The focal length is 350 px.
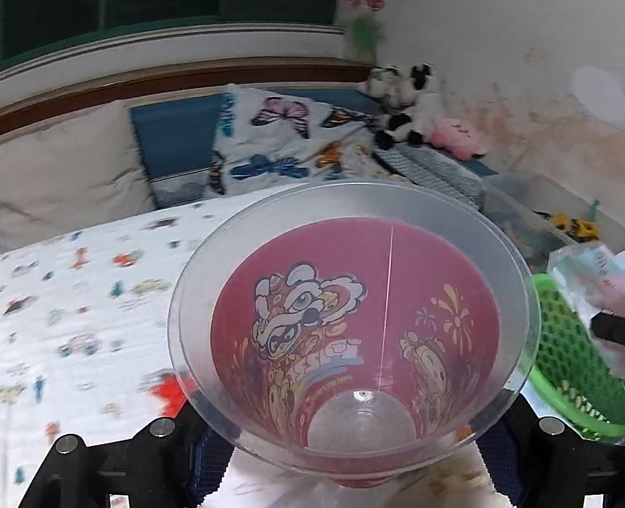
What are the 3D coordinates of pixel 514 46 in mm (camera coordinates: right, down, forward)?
(657, -719, 903)

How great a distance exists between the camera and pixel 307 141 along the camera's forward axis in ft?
3.892

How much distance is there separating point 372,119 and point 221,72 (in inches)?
26.47

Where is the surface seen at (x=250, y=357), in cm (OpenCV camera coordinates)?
(-1.9, 3.1, 10.3)

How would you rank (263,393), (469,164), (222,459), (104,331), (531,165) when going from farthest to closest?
(469,164) → (531,165) → (104,331) → (263,393) → (222,459)

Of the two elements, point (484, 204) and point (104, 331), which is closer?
point (104, 331)

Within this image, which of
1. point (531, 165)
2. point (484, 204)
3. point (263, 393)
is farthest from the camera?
point (531, 165)

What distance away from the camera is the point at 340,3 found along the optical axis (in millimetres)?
1753

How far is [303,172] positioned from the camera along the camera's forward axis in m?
1.166

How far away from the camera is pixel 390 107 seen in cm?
133.8

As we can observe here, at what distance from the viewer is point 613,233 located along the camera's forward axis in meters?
0.728

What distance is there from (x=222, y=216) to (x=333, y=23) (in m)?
1.910

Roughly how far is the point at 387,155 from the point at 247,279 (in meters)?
1.315

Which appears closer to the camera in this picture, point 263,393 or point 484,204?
point 263,393

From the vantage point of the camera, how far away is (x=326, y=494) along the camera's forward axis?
0.215 metres

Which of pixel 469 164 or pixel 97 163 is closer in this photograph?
pixel 97 163

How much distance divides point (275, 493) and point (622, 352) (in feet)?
0.891

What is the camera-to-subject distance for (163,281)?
401 millimetres

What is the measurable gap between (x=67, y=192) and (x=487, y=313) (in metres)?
1.145

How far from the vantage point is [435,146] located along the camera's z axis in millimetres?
1207

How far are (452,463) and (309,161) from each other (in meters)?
1.077

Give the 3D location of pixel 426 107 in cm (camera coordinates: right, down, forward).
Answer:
(41.7, -55.8, 120.6)

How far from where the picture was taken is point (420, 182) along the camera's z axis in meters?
1.187
